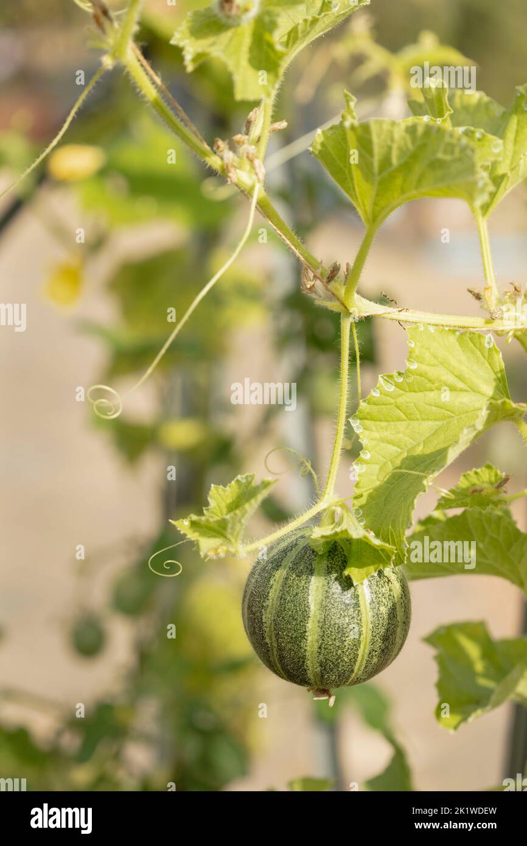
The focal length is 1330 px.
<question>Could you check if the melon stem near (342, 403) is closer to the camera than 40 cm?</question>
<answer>No.</answer>
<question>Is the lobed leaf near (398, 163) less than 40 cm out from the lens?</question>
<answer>No.</answer>
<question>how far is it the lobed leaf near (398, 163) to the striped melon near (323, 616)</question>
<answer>22.2 cm.</answer>
